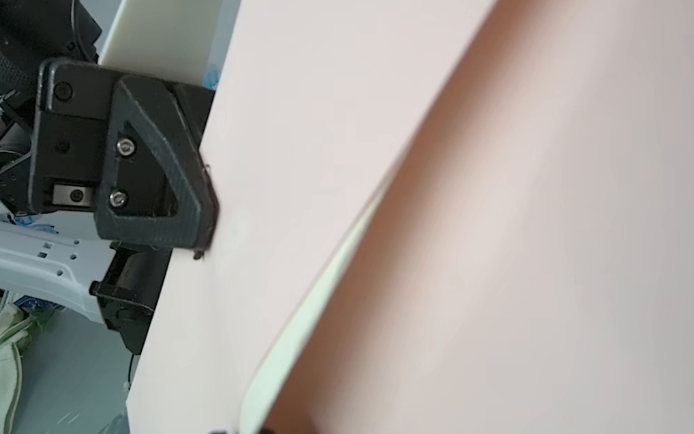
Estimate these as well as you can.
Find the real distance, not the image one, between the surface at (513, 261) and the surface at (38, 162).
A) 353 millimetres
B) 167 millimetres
B
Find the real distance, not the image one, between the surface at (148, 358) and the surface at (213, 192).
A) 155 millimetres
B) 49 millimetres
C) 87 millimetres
C
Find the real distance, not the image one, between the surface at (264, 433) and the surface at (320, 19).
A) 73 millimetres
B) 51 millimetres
A
